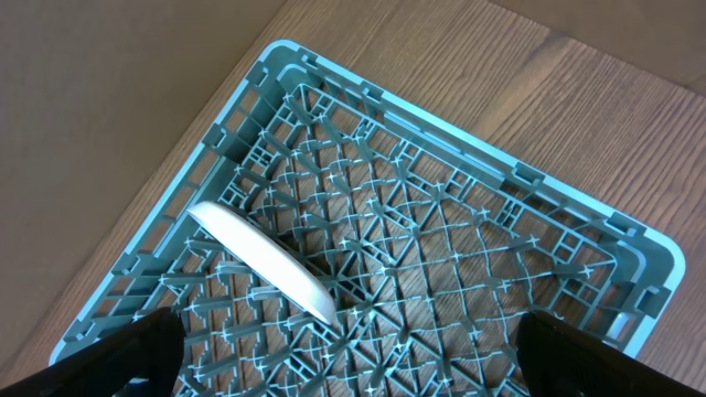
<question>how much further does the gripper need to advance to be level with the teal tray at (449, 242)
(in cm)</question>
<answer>30.3</answer>
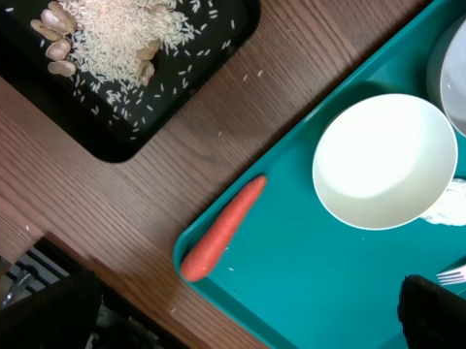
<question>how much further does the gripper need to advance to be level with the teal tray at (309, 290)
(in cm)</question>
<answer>19.8</answer>
